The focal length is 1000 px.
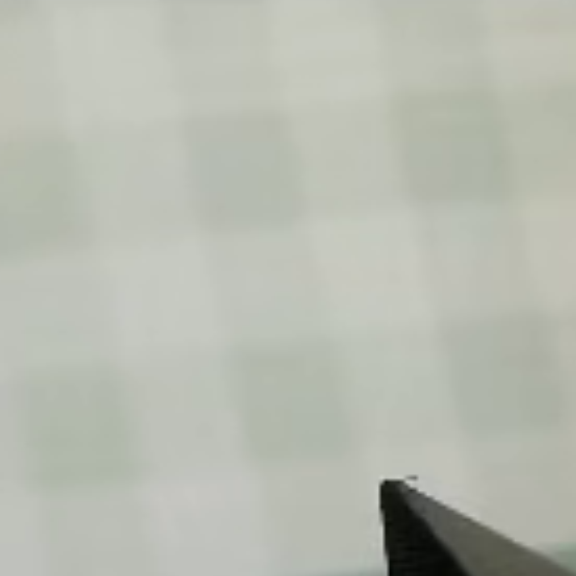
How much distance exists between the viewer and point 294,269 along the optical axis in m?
0.358

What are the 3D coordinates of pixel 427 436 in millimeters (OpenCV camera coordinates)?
(49, 52, 357)

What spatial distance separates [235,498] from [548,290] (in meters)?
0.135

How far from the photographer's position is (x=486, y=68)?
1.237 feet

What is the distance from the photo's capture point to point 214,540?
0.341 meters

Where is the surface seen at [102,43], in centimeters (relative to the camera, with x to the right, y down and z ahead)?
(-6.6, -8.7, 35.8)

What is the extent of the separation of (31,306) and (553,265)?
18.6cm

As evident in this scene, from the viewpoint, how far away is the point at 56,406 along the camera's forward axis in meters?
0.341

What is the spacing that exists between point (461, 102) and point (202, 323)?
0.123 meters

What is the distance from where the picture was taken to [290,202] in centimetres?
36.1

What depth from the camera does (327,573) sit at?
0.345 metres

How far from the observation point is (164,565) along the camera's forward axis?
1.108ft

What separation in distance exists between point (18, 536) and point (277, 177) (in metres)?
0.155

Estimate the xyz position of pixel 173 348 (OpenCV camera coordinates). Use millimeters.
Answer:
(-40, 21, 349)

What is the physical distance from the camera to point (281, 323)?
14.00 inches

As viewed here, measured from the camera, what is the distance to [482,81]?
1.234 feet

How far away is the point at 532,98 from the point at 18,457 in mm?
224

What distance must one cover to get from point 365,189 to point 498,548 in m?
0.274
